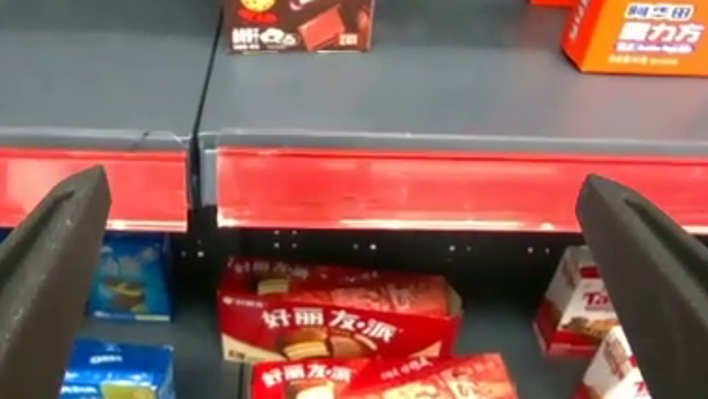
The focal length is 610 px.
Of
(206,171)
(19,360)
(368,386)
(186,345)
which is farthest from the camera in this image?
(186,345)

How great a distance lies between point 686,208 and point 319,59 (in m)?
0.202

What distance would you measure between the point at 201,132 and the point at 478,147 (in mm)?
130

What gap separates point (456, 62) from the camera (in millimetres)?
355

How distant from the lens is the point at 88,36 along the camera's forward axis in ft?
1.147

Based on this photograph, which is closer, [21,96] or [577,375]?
[21,96]

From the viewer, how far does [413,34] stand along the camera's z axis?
380mm

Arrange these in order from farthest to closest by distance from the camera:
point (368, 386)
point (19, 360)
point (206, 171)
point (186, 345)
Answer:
point (186, 345) > point (368, 386) > point (206, 171) > point (19, 360)

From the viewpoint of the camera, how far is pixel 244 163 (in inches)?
10.89

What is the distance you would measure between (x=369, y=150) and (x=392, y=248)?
423 millimetres

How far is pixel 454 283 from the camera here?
72.6cm

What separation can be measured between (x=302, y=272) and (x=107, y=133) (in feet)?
1.149

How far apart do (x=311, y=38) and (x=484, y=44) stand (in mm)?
108

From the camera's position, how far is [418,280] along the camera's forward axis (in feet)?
1.964

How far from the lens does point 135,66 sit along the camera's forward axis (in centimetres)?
32.5

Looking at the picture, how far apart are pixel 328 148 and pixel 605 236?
0.181 meters

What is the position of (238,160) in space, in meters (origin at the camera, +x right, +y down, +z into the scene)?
(-0.053, -0.018, 0.276)

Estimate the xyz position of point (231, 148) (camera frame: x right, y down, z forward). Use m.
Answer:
(-0.057, -0.023, 0.276)

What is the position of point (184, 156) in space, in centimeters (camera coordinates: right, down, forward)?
(-7.8, -1.9, 27.3)

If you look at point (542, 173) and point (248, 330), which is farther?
point (248, 330)

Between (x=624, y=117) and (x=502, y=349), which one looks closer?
(x=624, y=117)

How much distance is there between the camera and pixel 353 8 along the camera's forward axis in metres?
0.338

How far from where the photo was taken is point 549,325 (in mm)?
653
